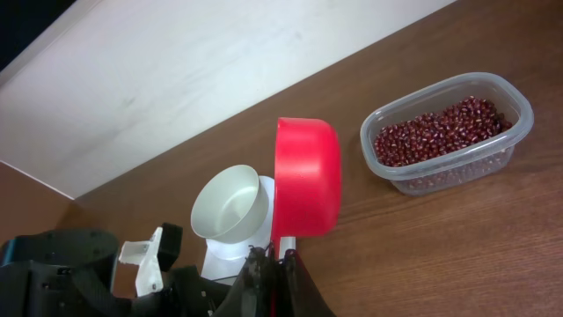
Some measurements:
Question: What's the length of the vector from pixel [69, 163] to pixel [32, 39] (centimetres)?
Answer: 39.5 cm

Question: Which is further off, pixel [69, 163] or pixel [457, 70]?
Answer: pixel [69, 163]

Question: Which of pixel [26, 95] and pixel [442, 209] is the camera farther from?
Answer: pixel [26, 95]

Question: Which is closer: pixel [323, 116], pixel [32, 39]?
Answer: pixel [323, 116]

